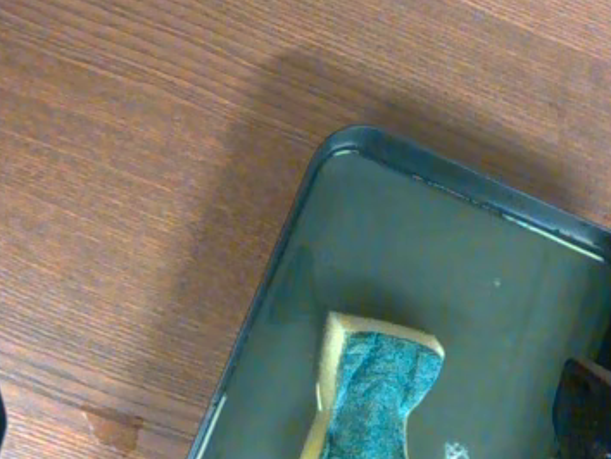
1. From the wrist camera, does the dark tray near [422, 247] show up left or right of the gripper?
right
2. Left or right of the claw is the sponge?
right
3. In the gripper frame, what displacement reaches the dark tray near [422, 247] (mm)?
right 73, down 82, forward 181
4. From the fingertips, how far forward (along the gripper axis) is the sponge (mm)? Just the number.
130
